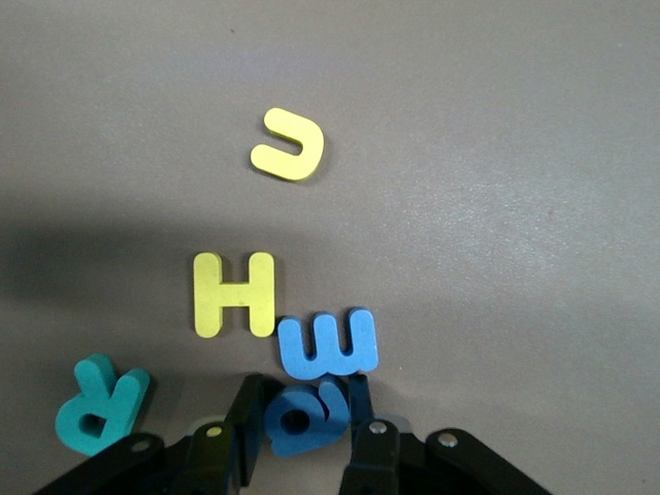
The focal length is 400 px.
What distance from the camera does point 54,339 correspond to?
0.154 metres

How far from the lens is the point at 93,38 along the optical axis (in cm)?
15.1

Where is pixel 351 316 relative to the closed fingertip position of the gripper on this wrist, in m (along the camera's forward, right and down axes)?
(-0.012, 0.018, -0.034)

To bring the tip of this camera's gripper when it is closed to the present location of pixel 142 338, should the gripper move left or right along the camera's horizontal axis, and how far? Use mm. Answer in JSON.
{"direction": "left", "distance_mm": 63}

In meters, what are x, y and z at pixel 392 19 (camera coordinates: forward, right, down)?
(0.156, 0.024, -0.091)

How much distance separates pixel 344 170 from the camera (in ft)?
0.515

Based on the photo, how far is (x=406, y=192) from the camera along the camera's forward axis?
0.158 meters

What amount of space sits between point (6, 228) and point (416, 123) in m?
0.164

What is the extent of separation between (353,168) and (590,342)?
0.398 feet

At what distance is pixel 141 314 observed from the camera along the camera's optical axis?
0.155 meters

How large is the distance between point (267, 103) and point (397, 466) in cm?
13.1

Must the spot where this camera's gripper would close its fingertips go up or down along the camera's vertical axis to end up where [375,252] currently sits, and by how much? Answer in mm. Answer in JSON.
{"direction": "up", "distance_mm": 59}

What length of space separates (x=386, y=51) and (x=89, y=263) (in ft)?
0.468

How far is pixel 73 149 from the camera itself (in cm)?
15.2

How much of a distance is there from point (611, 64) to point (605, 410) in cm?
14.3

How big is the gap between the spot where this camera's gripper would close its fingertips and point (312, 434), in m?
0.017

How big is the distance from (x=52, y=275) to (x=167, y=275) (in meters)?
0.044

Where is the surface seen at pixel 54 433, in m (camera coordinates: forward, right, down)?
(0.155, -0.109, 0.072)

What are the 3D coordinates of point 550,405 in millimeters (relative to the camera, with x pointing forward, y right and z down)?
(163, 90, 65)

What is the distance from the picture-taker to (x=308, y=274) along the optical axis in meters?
0.157

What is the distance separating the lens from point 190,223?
155 millimetres

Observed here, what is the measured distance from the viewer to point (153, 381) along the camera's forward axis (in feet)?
0.511
